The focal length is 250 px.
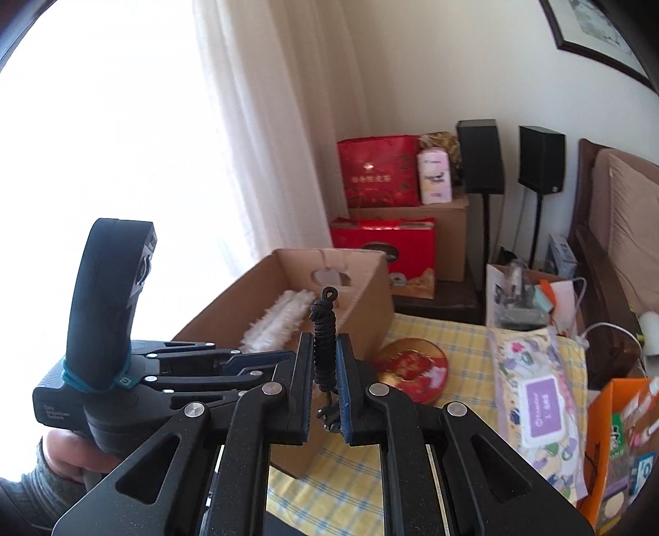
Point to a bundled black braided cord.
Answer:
[323, 342]

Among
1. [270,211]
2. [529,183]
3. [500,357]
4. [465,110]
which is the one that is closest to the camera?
[500,357]

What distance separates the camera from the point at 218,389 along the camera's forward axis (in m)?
0.114

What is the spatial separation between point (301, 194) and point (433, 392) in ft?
1.644

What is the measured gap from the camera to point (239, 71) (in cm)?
38.0

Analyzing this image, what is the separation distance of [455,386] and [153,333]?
0.598m

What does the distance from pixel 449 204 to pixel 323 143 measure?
41.7cm

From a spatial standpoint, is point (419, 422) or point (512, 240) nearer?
point (419, 422)

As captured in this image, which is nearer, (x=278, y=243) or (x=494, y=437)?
(x=494, y=437)

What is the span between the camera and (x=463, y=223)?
65.7 centimetres

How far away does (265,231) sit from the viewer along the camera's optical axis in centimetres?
50.1

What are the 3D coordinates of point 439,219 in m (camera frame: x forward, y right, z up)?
(0.682, 0.344, 0.161)

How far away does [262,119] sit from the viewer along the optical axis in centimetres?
46.4

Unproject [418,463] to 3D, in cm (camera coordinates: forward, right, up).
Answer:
(4.5, 2.3, -4.6)

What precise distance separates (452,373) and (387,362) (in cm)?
11.5

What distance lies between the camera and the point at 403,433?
2.18 inches

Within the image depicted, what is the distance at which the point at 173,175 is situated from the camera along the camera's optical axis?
39.2 centimetres

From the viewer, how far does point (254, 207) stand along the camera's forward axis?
0.468m
